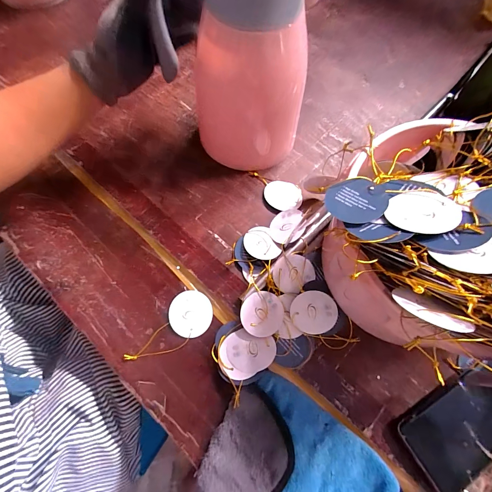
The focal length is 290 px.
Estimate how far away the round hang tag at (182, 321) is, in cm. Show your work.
Opposite edges: (197, 290), (134, 360)
Physical size: about 10.8 cm
Size in pixels = sqrt((197 - 134)^2 + (360 - 290)^2) = 94 px
Depth = focal length * physical size / size in pixels = 290 * 10.8 / 94 = 33.3 cm
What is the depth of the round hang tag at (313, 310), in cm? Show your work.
Opposite edges: (289, 312), (338, 312)
Physical size: about 5.7 cm
Size in pixels = 338 - 289 = 49 px
Depth = focal length * physical size / size in pixels = 290 * 5.7 / 49 = 33.7 cm
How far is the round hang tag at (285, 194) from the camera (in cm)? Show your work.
Opposite edges: (263, 196), (302, 196)
Physical size: about 5.5 cm
Size in pixels = 302 - 263 = 39 px
Depth = focal length * physical size / size in pixels = 290 * 5.5 / 39 = 40.9 cm
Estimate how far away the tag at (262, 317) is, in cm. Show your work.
Opposite edges: (261, 290), (261, 337)
Physical size: about 5.4 cm
Size in pixels = 337 - 290 = 47 px
Depth = focal length * physical size / size in pixels = 290 * 5.4 / 47 = 33.3 cm
